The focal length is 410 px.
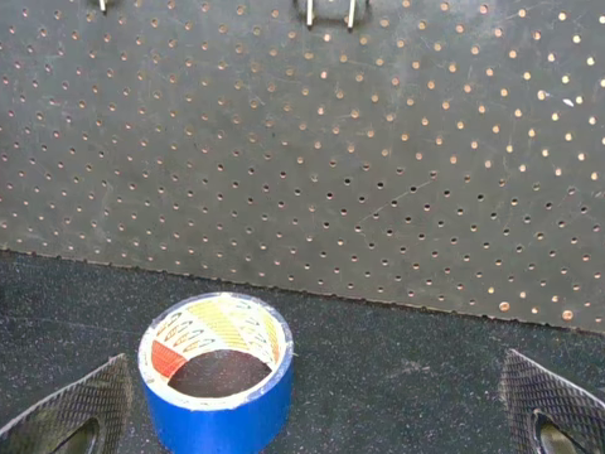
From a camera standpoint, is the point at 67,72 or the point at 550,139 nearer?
the point at 550,139

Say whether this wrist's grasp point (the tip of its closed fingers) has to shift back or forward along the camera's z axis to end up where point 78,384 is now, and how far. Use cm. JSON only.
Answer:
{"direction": "back", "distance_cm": 2.0}

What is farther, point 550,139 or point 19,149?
point 19,149

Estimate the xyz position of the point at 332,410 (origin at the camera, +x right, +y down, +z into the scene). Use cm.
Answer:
(1.9, 11.8, 26.4)

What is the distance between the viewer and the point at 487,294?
0.335m

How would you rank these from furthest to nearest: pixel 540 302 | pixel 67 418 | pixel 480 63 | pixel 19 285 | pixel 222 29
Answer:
1. pixel 19 285
2. pixel 540 302
3. pixel 222 29
4. pixel 480 63
5. pixel 67 418

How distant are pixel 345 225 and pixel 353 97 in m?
0.099

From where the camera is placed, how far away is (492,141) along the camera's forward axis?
0.957 feet

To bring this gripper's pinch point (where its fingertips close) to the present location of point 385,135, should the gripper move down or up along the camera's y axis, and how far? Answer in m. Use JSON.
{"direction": "up", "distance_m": 0.099}

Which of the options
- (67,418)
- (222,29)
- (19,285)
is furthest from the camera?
(19,285)

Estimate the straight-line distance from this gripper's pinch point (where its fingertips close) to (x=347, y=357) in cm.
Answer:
21.6

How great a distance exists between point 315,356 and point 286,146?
0.160 metres

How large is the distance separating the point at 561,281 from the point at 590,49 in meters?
0.171

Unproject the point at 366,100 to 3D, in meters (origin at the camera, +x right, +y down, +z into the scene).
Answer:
(0.046, -0.092, 0.298)

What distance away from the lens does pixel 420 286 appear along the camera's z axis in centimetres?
34.3

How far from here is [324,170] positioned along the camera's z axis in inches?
12.69

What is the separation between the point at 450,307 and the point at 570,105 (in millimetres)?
176

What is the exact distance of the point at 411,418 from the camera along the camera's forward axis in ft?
0.854

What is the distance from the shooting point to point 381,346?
1.028ft

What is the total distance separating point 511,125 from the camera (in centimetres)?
28.6

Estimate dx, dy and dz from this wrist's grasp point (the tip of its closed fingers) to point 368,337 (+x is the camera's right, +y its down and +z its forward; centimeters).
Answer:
(4.8, 5.5, 22.2)

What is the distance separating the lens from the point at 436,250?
0.329m

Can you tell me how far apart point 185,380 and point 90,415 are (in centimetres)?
21.9

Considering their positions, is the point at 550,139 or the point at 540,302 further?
the point at 540,302

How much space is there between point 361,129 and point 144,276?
0.759 feet

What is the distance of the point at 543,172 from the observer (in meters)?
0.293

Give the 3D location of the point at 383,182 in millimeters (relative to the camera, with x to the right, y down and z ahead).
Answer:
(63, -34, 317)
